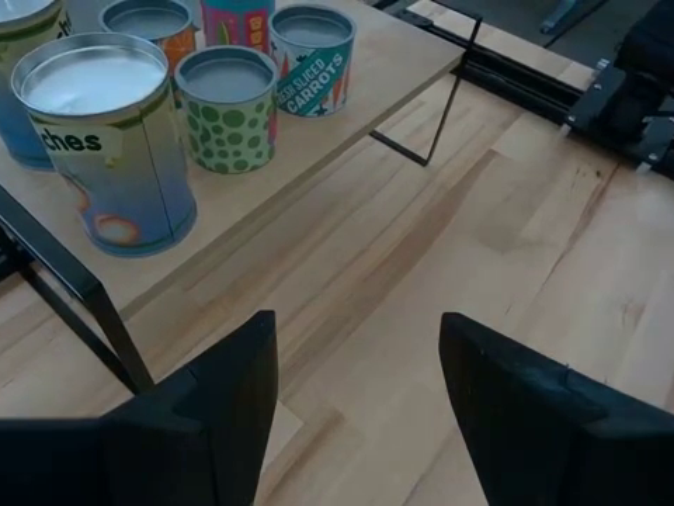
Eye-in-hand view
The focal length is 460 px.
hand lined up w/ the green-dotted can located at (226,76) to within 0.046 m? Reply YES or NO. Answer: NO
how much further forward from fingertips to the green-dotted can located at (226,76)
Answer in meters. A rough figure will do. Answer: approx. 0.21 m
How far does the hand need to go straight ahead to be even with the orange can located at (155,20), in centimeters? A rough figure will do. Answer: approx. 26 cm
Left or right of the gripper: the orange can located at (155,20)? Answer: left
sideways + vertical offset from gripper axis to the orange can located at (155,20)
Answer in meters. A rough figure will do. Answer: left 0.13 m, up 0.10 m
